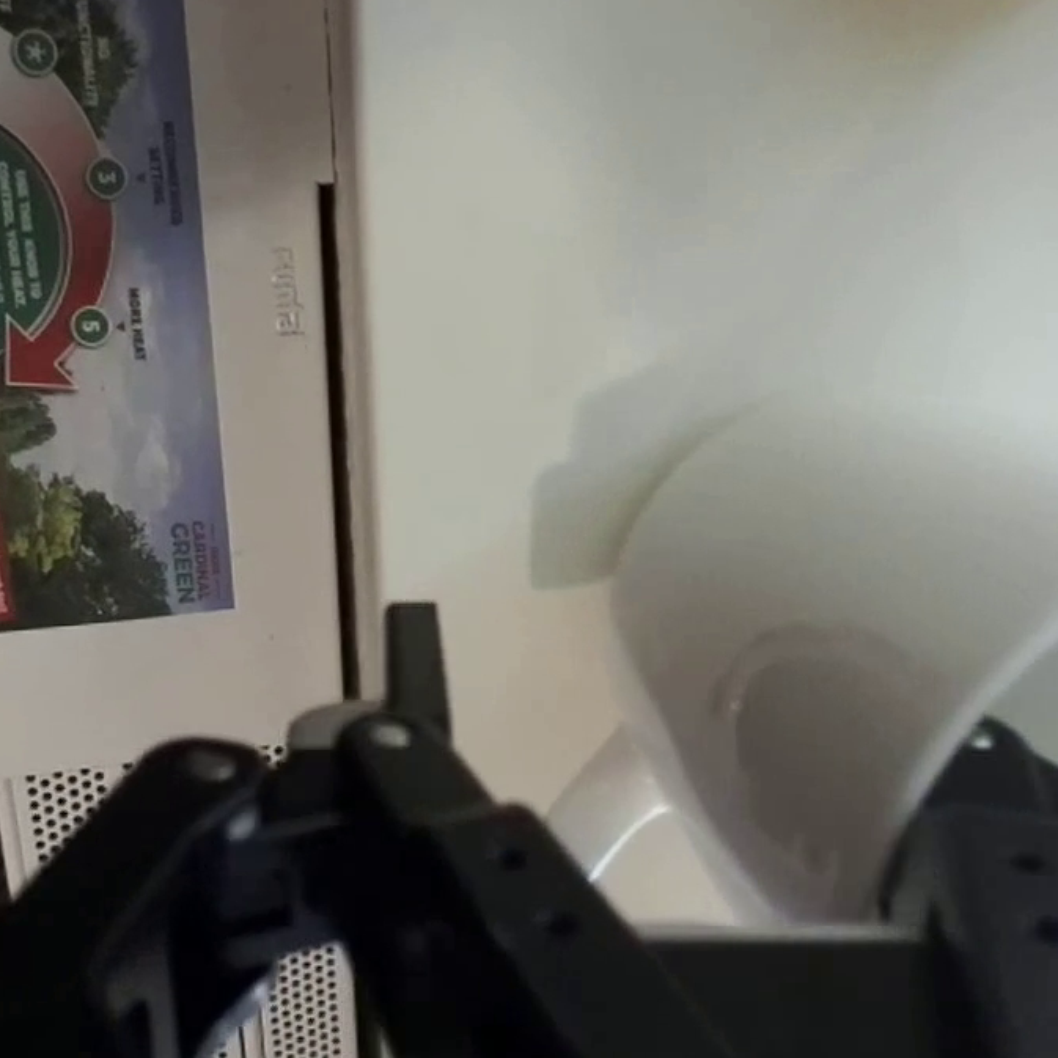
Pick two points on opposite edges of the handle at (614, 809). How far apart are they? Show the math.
Physical span ≈ 1.5 cm
Edge pixels: (577, 774), (637, 832)
Apparent span = sqrt((637 - 577)^2 + (832 - 774)^2) = 83 px
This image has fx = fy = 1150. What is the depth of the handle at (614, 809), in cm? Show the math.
Depth = focal length * physical span / apparent span = 1150 * 1.5 / 83 = 20.8 cm
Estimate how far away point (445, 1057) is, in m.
0.085
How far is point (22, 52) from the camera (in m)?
0.308
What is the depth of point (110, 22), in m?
0.309
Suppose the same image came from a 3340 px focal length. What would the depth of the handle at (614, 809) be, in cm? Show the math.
Depth = focal length * physical span / apparent span = 3340 * 1.5 / 83 = 60.4 cm
